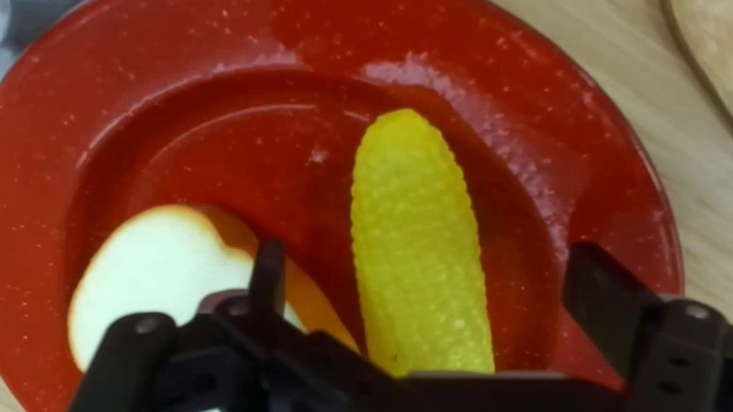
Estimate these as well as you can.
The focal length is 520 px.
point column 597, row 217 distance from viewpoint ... 17.0 cm
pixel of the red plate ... column 318, row 17
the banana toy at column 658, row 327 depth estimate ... not in frame
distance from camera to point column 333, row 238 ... 19.6 cm
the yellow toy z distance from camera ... 15.8 cm
